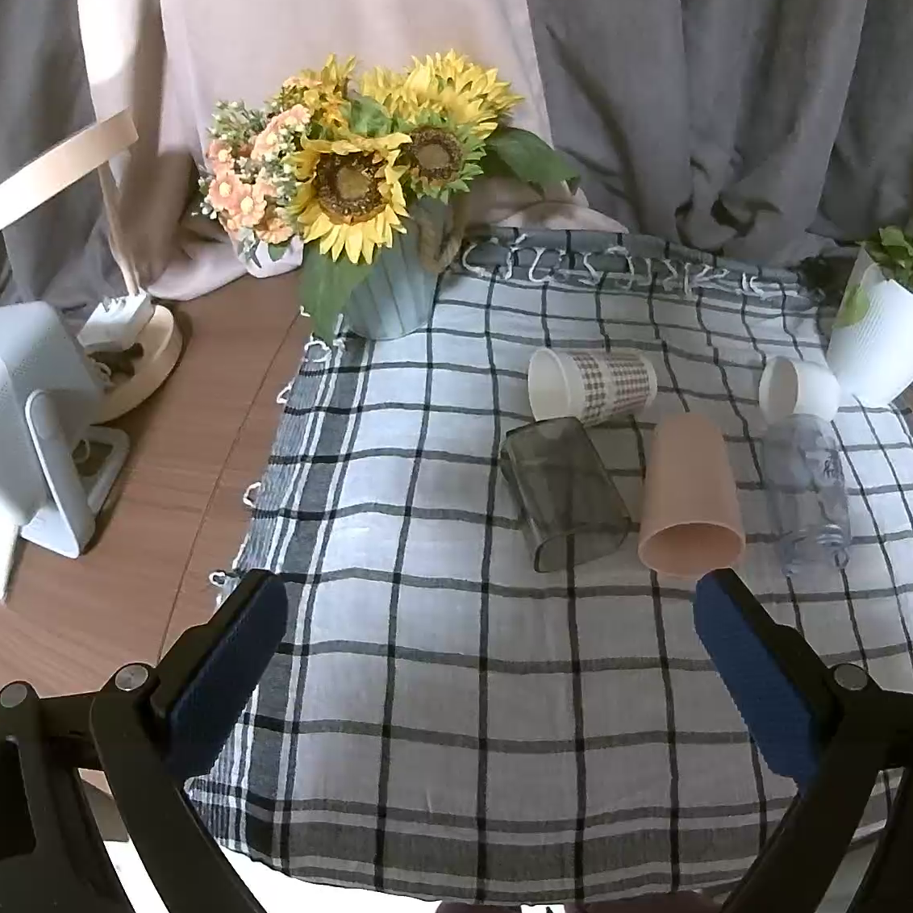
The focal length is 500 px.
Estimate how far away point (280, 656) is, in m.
0.29
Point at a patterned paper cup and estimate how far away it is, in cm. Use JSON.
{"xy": [587, 385], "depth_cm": 37.0}
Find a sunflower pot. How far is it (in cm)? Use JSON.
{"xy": [390, 305], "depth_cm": 45.5}
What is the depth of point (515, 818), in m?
0.23
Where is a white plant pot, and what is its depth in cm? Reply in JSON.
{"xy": [888, 334], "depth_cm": 38.0}
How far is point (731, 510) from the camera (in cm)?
29.4
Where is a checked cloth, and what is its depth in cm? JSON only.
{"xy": [457, 723], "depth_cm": 26.6}
